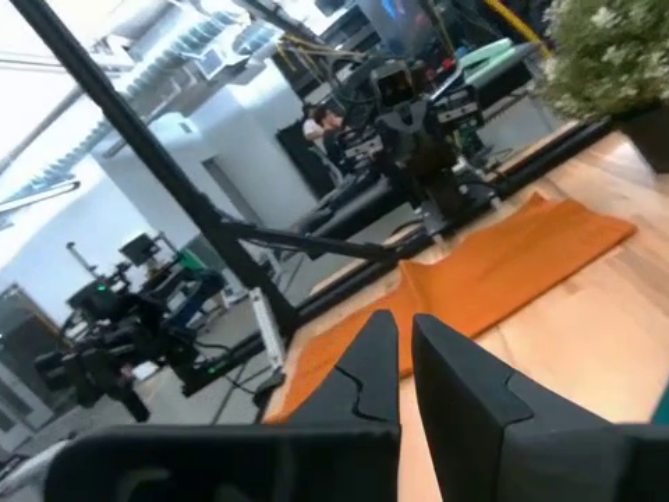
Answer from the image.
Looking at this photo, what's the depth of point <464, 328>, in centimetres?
46.8 cm.
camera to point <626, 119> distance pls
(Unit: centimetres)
45.1 cm.
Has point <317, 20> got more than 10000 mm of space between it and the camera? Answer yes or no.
No.
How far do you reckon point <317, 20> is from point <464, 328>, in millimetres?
4552 mm.
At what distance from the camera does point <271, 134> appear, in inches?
201.0 in.
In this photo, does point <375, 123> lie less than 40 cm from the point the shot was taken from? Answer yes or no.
No.
